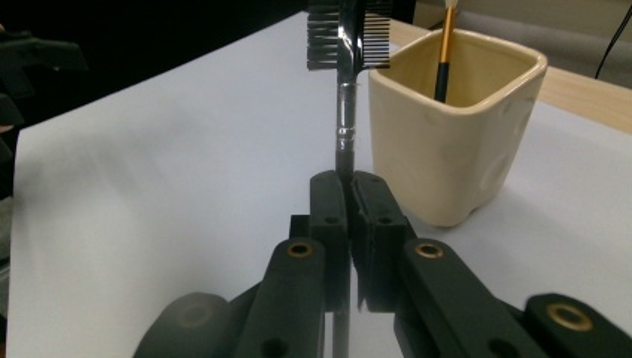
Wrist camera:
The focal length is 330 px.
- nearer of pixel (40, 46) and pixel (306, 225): pixel (306, 225)
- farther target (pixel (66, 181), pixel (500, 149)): pixel (66, 181)
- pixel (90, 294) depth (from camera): 25.6 centimetres
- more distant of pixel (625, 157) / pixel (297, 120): pixel (297, 120)
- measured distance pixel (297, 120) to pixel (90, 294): 25.2 centimetres
